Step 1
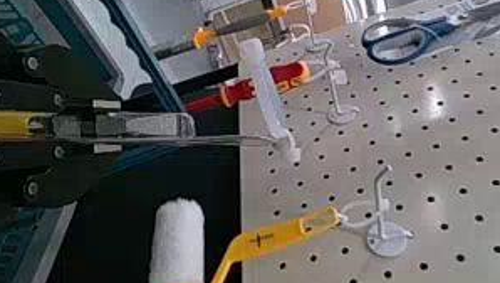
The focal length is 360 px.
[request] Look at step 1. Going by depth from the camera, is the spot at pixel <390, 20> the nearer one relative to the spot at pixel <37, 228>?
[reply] no
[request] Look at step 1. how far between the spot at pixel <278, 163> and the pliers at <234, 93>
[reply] 9.6 centimeters
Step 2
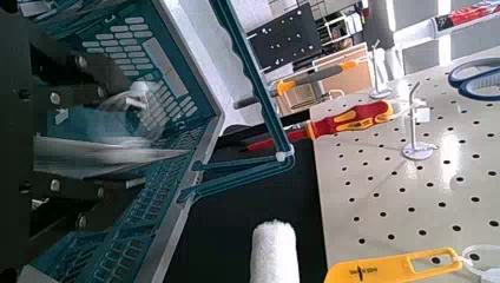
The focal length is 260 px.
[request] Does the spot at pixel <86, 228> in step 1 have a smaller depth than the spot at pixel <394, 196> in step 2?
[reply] no
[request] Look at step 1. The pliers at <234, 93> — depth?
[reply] 40.3 centimeters
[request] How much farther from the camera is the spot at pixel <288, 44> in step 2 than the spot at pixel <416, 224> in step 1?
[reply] 449.1 centimeters
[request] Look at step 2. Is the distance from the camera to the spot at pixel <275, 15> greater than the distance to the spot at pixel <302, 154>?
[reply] yes
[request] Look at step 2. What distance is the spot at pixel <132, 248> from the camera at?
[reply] 23.1 centimeters
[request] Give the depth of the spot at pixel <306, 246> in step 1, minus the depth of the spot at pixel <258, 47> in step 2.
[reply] -450.6 centimeters
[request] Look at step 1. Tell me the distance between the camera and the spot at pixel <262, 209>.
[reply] 38.4 centimeters
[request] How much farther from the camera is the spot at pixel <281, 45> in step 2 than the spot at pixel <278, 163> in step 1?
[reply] 439.3 centimeters
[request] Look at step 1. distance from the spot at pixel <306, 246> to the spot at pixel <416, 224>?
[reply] 10.0 centimeters
